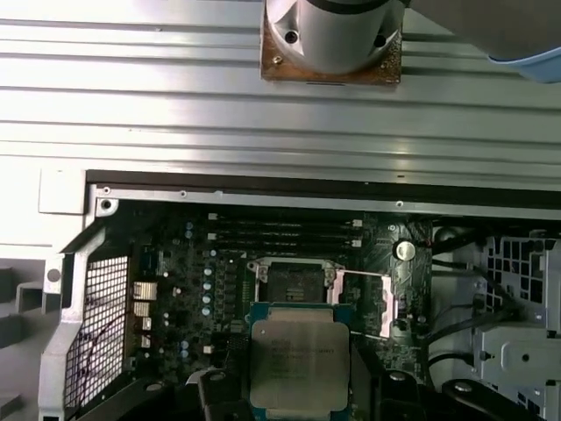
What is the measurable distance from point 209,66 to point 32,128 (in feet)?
0.713

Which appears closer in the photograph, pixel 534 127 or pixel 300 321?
pixel 300 321

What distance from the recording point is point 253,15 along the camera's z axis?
0.403 metres

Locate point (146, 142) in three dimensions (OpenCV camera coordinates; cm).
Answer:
(-15.1, -8.2, 39.7)

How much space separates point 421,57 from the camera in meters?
0.399

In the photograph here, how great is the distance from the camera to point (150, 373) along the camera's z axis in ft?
1.177

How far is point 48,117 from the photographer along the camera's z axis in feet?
1.312

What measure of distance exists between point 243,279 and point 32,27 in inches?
15.17

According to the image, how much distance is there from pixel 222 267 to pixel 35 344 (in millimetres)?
229

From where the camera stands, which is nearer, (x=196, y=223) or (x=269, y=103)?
(x=196, y=223)

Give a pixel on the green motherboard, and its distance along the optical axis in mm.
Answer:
(202, 289), 367 mm

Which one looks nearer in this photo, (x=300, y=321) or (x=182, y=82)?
(x=300, y=321)

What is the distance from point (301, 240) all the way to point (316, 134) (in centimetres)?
12.4

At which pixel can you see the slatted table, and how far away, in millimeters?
[218, 96], 400 millimeters

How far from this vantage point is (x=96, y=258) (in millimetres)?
260

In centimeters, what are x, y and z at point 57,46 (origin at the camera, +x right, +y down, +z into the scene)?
(-26.0, -19.8, 40.4)

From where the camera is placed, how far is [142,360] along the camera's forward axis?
0.352m

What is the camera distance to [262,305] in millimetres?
159

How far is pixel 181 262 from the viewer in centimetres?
36.9
